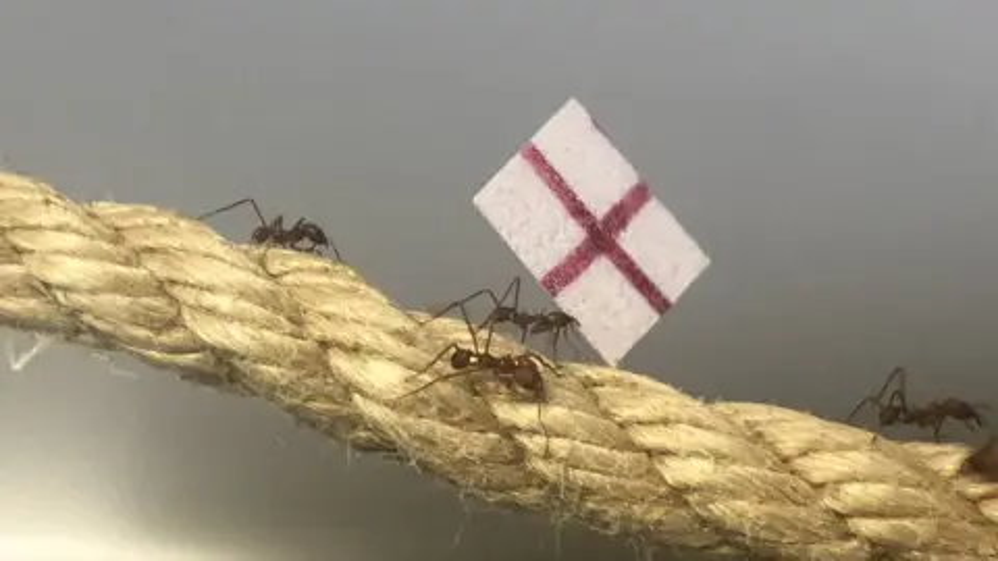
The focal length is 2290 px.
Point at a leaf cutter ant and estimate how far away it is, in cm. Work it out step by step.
Position in the image: (520, 316)
Edges: (452, 302), (576, 333)
Span in the image = sqrt((576 - 452)^2 + (333 - 302)^2) = 128 px
True span ≈ 1.1 cm
Depth = focal length * true span / span in the image = 2290 * 1.1 / 128 = 19.7 cm
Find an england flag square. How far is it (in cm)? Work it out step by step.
Position in the image: (591, 231)
Edges: (529, 142), (653, 323)
Span in the image = sqrt((653 - 529)^2 + (323 - 142)^2) = 219 px
True span ≈ 1.8 cm
Depth = focal length * true span / span in the image = 2290 * 1.8 / 219 = 18.8 cm
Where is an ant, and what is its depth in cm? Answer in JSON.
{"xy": [497, 366], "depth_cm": 16.0}
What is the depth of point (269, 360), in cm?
15.7
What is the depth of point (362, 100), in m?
0.203
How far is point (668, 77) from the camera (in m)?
0.201
